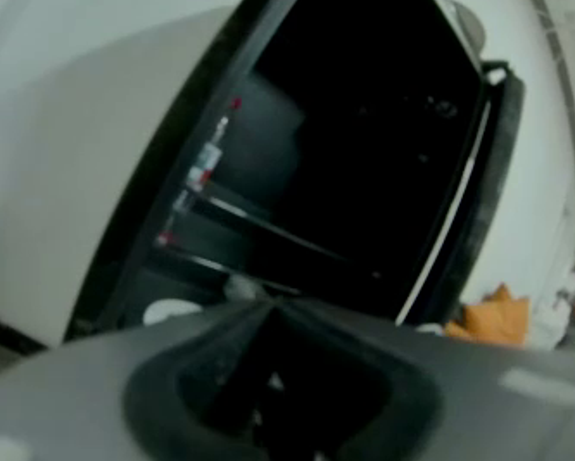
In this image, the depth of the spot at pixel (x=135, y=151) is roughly 0.437 metres.
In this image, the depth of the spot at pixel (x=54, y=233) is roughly 0.420 metres.
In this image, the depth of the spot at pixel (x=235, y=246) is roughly 0.541 metres.
